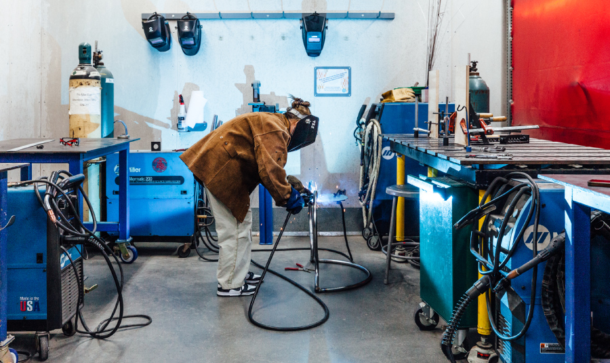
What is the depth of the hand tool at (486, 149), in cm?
249.0
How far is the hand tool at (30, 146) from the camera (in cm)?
305.3
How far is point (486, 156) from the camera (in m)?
2.055
